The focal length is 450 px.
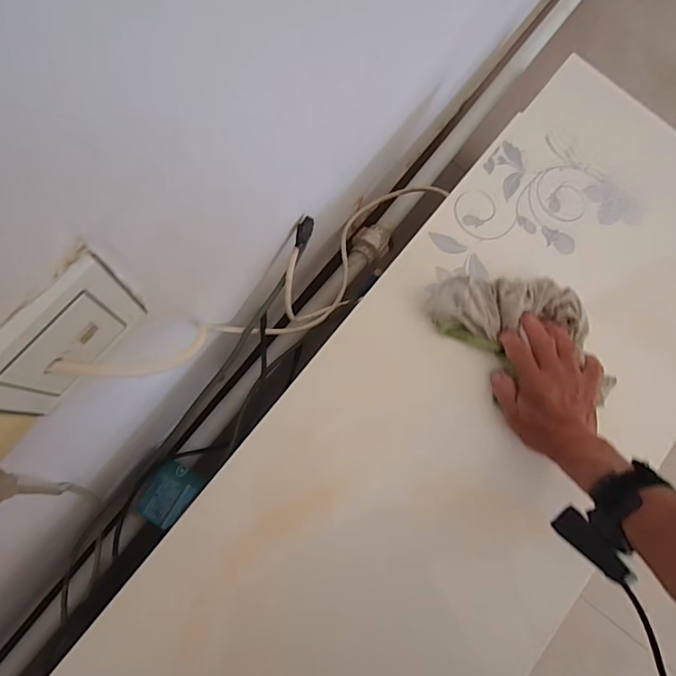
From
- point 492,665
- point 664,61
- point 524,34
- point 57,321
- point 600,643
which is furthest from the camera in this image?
point 664,61

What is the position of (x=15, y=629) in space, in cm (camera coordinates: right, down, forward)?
(-44.3, 40.1, 55.5)

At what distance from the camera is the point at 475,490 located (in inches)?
22.65

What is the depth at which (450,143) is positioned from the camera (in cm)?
83.9

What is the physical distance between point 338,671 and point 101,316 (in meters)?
0.528

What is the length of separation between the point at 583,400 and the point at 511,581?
0.249 metres

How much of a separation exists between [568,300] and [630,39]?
1.130m

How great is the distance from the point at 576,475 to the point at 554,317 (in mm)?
178

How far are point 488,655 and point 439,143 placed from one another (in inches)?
30.89

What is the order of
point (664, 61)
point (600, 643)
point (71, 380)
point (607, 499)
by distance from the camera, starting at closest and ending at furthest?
point (71, 380), point (607, 499), point (600, 643), point (664, 61)

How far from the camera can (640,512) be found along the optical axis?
14.28 inches

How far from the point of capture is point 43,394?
0.750ft

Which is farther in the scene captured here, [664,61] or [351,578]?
[664,61]

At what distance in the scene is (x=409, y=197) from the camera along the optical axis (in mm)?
791

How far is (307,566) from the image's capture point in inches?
22.07

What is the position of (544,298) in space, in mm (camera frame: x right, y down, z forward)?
(226, -41, 522)

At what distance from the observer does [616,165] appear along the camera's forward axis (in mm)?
590

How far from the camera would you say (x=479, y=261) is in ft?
1.772

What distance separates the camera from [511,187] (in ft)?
1.861

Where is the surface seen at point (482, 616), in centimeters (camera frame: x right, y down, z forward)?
(17.7, 34.5, 54.6)

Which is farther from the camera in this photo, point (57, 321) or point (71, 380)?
point (71, 380)

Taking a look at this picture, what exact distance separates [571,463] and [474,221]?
11.27 inches

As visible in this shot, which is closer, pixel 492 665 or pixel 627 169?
pixel 492 665
